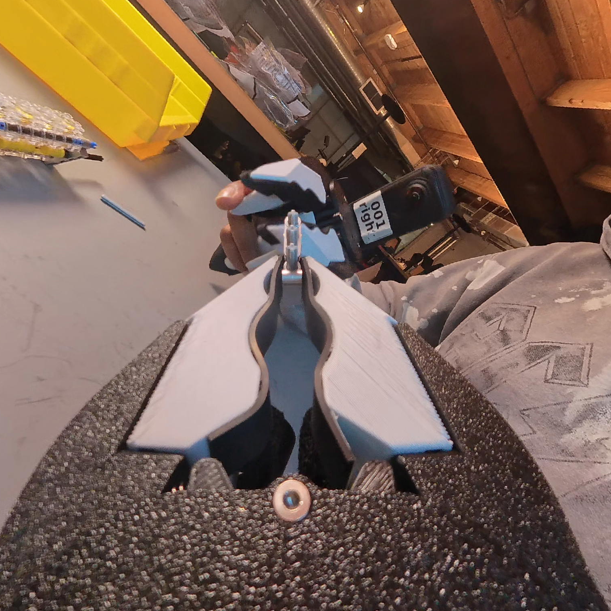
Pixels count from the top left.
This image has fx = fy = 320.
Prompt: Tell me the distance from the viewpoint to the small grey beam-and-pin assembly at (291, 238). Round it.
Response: Approximately 13 cm.

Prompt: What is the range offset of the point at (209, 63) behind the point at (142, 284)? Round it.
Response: Around 31 cm deeper.

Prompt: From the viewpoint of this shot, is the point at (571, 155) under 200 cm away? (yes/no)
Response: no

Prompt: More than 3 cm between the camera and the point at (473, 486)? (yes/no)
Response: yes

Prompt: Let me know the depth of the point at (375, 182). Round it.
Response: The camera is 152 cm from the point at (375, 182).

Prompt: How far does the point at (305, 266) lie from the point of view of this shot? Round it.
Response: Maybe 13 cm.

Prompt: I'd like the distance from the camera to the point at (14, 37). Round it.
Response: About 30 cm.

